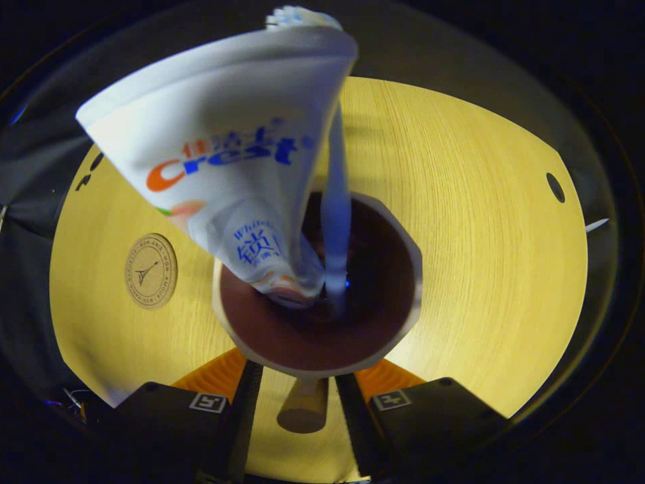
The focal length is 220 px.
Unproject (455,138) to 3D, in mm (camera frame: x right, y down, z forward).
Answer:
(167, -141, 195)

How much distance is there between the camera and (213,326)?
0.539 feet

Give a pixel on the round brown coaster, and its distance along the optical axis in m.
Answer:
(150, 270), 0.177 m

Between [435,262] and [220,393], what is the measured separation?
18.3cm

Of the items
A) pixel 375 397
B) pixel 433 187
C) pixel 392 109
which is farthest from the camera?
pixel 392 109

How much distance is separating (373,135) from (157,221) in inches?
10.22

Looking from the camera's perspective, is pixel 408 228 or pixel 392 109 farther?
pixel 392 109

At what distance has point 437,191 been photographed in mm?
182

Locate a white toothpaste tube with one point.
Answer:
(225, 134)

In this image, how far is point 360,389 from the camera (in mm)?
73

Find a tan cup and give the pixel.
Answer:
[400,235]

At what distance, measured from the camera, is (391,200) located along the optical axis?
0.182m

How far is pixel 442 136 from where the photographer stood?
0.642ft

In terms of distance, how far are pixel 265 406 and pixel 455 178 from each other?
0.318 m

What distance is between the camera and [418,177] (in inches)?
7.29

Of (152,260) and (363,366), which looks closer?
(363,366)

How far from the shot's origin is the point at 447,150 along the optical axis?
0.191 m

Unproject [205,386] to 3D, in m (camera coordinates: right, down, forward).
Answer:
(-0.048, 0.072, 0.063)

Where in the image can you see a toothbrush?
[336, 222]

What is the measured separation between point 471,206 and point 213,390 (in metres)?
0.254

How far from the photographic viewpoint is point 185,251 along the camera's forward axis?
18.0cm
